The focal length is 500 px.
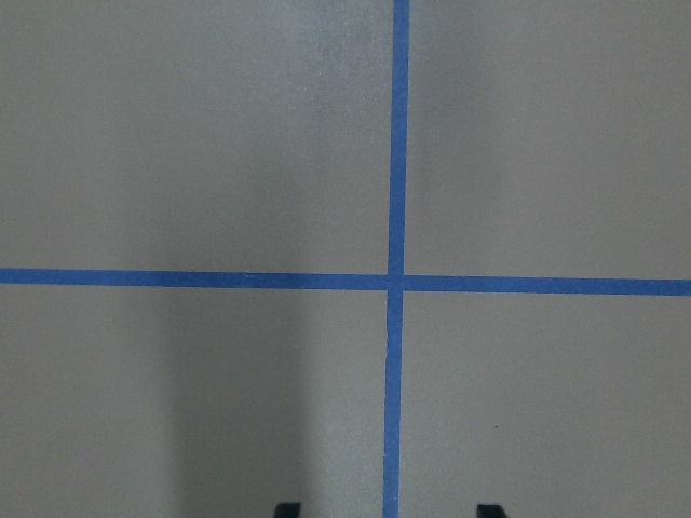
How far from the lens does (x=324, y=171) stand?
12.49 inches

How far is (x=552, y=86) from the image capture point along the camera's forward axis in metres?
0.313

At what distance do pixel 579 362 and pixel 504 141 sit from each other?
14.8 cm

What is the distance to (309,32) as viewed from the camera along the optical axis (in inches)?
12.41

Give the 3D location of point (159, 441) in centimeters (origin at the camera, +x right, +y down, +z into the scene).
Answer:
(-12.1, 12.0, 32.3)

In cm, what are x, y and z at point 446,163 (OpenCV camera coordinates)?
(6.4, -5.9, 31.5)

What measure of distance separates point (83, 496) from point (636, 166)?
41.5 cm

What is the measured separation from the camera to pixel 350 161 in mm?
317

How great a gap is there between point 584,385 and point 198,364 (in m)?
0.248

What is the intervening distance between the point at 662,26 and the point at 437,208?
0.181 meters

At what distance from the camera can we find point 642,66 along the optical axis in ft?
1.022

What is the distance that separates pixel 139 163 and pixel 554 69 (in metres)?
0.270

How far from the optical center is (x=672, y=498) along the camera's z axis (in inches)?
12.46

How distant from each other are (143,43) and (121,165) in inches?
3.11

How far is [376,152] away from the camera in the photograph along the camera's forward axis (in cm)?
31.6

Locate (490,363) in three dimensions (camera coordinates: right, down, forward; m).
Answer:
(0.092, 0.068, 0.318)

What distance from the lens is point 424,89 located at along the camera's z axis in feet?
1.033

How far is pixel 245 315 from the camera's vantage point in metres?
0.320
